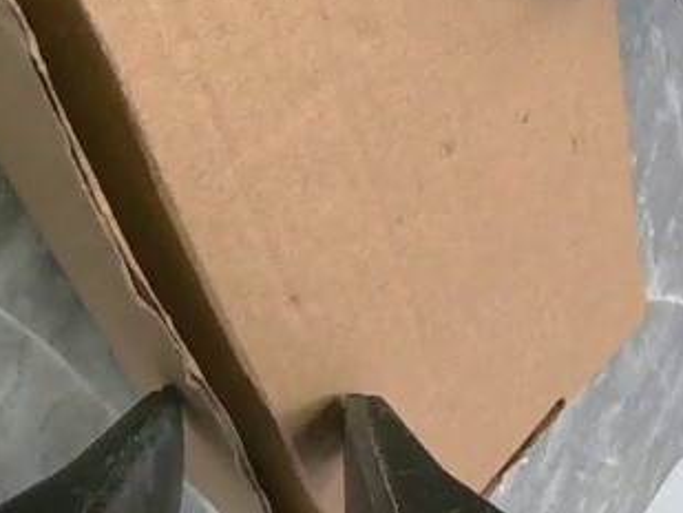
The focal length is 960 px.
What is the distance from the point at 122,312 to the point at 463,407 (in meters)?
0.064

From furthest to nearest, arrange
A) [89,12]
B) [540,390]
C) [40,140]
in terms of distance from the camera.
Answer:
[540,390] > [40,140] > [89,12]

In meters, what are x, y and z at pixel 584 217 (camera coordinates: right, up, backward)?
(0.045, 0.007, -0.181)

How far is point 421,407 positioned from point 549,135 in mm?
51

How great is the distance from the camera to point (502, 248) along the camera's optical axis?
165 millimetres

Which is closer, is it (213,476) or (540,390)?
(213,476)

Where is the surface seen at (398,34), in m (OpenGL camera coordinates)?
(0.008, 0.030, -0.132)

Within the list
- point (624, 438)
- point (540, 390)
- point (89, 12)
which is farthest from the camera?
point (624, 438)

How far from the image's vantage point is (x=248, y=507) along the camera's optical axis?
15.9 centimetres

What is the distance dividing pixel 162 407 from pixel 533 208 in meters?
0.073

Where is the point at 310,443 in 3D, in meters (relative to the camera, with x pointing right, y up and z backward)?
(-0.005, -0.028, -0.144)

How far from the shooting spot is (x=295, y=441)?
0.464 ft

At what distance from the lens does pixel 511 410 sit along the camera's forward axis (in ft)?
0.604

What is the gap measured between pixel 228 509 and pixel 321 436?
0.036 m

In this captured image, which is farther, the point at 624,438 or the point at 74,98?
the point at 624,438

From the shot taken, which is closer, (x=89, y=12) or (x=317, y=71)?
(x=89, y=12)

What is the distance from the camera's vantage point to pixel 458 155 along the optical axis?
149 mm

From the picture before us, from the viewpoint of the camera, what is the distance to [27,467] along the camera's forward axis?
17.2 cm

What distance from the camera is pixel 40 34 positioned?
0.105m

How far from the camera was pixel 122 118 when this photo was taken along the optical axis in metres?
0.108

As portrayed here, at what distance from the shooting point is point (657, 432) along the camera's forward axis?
15.12 inches

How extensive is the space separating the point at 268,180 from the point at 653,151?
21.2cm
